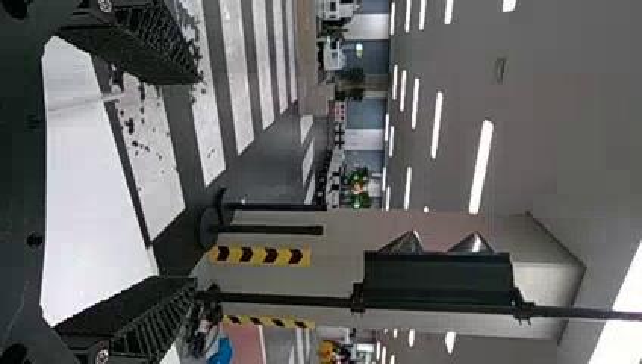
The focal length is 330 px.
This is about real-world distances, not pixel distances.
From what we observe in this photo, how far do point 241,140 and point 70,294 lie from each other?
2902mm

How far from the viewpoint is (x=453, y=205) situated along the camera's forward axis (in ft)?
16.947

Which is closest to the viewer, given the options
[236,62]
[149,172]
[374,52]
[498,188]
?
[149,172]

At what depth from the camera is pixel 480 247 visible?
1.744 m

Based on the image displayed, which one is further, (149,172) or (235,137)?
(235,137)

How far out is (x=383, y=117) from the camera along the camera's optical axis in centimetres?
1434.8

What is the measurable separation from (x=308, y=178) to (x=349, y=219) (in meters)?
4.995

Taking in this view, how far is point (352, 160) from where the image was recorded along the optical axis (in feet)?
50.028

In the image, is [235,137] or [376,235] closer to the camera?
[376,235]

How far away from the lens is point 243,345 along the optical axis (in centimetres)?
346.1

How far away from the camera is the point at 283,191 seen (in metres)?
5.259

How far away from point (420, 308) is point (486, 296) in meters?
0.328

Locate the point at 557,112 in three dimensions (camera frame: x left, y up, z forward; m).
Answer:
(-1.862, 0.532, 2.559)

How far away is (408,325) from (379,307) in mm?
1158

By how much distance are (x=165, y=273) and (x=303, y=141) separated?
535.5 cm

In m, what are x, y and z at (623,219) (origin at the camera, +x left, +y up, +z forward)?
(-1.794, -0.229, 1.934)

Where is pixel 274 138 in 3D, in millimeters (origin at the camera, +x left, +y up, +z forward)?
(643, 580, 4565)

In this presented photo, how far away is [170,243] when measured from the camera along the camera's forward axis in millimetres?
2009

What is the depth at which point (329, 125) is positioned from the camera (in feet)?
44.120

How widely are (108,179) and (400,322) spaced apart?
8.284 feet

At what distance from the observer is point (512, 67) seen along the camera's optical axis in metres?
3.299

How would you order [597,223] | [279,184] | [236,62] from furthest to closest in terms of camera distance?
[279,184], [236,62], [597,223]

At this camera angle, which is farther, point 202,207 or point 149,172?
point 202,207
